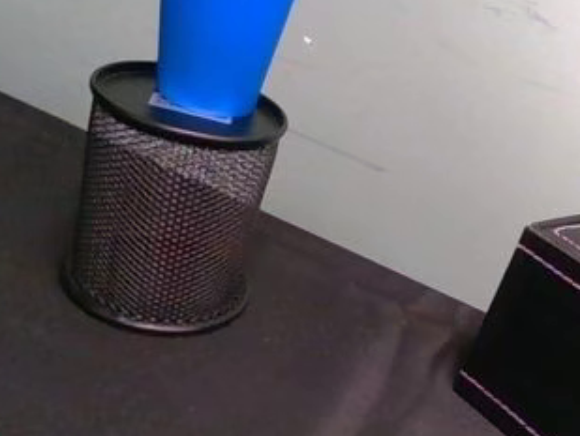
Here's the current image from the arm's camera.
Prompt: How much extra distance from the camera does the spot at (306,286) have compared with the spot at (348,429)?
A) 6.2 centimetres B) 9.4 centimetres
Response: B

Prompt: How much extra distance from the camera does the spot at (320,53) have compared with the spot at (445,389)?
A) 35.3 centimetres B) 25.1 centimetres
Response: A

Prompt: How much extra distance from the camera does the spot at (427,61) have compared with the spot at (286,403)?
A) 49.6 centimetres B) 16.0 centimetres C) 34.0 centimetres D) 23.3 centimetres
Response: C

